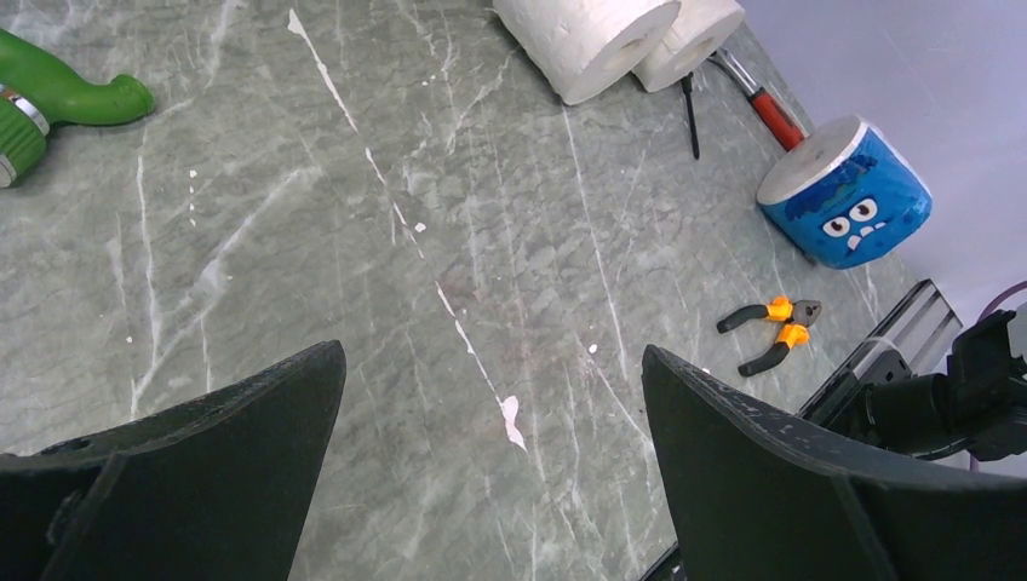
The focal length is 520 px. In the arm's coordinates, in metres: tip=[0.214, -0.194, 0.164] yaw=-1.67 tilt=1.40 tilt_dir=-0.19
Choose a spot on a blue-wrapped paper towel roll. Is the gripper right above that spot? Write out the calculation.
Blue-wrapped paper towel roll: at (843, 194)
Where the gripper would land: (360, 449)
Offset right in the image ≈ 0.366 m
Offset up in the image ≈ 0.243 m
Image right, in the arm's axes = (cos(yaw), sin(yaw)) = (cos(-1.67), sin(-1.67)) = (-0.099, -0.995)
Image up, in the arm's axes = (-sin(yaw), cos(yaw)) = (0.995, -0.099)
Move = offset right × image right + offset up × image up = 0.366 × (-0.099, -0.995) + 0.243 × (0.995, -0.099) = (0.206, -0.388) m
Target = tip + move = (0.214, -0.194) + (0.206, -0.388) = (0.420, -0.582) m
Length of the move = √(0.206² + (-0.388)²) = 0.439 m
Lined up (within 0.02 m)? 0.439 ≥ 0.02, so no
